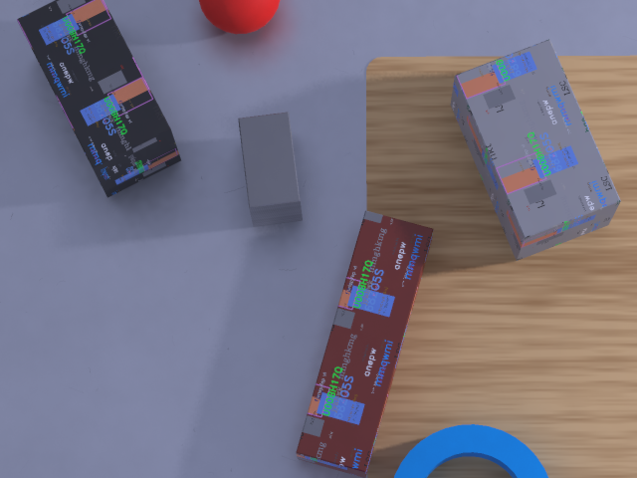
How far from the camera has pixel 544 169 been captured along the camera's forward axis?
1.407 m

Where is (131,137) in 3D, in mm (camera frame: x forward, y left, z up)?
(1407, 130, 70)

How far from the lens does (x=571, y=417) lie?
1.442 meters

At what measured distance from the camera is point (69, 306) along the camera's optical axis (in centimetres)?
146.9

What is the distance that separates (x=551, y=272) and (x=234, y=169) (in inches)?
9.60

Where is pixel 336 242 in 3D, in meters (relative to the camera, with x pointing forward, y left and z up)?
(1.475, -0.013, -0.003)

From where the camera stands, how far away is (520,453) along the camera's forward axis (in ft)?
4.637

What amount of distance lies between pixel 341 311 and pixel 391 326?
0.037 metres

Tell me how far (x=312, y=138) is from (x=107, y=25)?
6.93 inches

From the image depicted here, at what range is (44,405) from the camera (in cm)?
145.3

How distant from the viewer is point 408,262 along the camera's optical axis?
1431mm

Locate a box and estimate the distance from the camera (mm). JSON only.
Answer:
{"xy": [364, 344], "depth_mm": 1418}

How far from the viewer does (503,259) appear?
4.819ft

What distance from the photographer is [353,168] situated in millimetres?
1487

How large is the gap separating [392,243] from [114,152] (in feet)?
0.675
